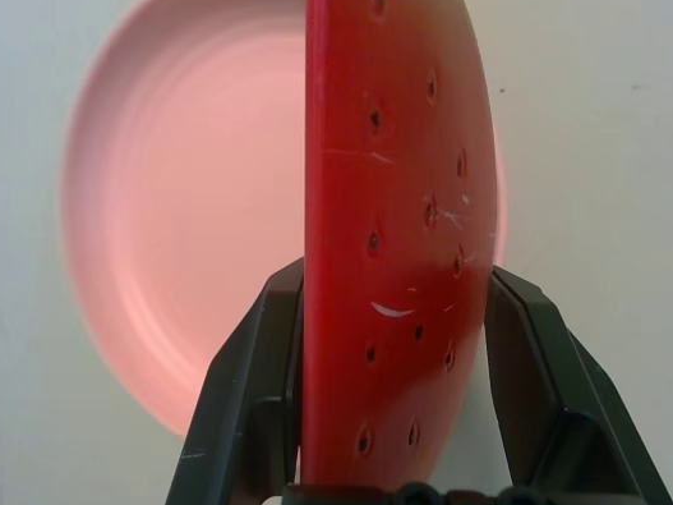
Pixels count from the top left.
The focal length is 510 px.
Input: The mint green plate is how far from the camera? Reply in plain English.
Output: This image doesn't seem to have a mint green plate in it.
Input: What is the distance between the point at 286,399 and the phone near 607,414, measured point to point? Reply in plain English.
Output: I can't find the phone in this picture.
